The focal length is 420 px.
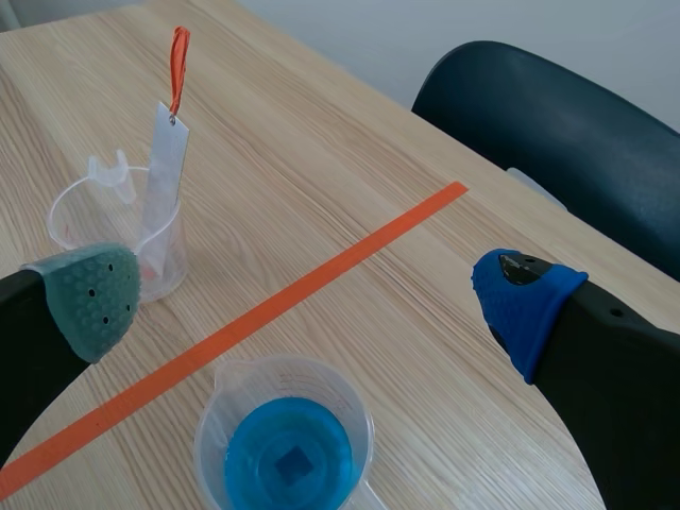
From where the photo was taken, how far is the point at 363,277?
39.5cm

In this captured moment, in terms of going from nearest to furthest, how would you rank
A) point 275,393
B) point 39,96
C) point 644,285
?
point 275,393 → point 644,285 → point 39,96

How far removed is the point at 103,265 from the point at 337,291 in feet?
0.966

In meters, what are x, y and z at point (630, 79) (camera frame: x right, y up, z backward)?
(0.429, 0.262, -0.619)

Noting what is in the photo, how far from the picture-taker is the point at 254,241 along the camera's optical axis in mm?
411

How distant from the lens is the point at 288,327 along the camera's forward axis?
0.356 m

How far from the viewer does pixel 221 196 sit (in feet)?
1.467

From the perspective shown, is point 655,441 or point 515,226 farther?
point 515,226

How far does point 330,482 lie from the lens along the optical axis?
0.270m

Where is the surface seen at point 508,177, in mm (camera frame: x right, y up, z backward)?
(196, 91, -502)

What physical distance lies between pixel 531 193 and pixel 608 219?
9.2 centimetres

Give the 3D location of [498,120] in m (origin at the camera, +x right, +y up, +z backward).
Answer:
(0.207, 0.180, -0.561)

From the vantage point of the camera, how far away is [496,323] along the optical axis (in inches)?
4.14

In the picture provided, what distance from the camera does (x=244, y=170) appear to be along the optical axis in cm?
47.5

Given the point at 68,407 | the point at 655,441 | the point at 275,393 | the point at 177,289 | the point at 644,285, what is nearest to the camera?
the point at 655,441

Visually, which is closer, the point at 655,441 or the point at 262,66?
the point at 655,441

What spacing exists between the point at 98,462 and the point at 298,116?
43.3cm

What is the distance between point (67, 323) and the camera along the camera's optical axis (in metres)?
0.086

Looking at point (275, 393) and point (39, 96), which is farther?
point (39, 96)

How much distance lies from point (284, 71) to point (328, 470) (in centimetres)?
54.4

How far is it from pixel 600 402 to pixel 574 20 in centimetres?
72.5

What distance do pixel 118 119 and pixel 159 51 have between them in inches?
6.98

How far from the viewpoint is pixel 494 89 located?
0.563 m
